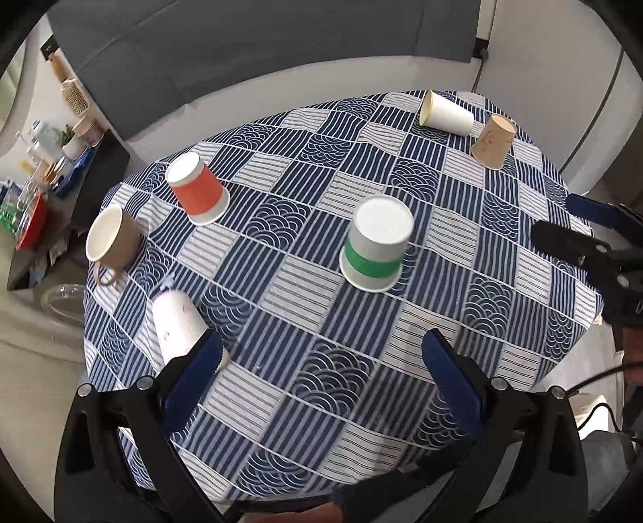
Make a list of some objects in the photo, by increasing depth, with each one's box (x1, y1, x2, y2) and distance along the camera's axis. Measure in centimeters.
- white and green cup: [340, 194, 414, 292]; 21.4 cm
- white paper cup: [152, 290, 229, 371]; 21.7 cm
- white and red cup: [165, 152, 230, 226]; 28.2 cm
- brown paper cup: [471, 114, 517, 170]; 30.1 cm
- white paper cup: [419, 91, 474, 136]; 32.9 cm

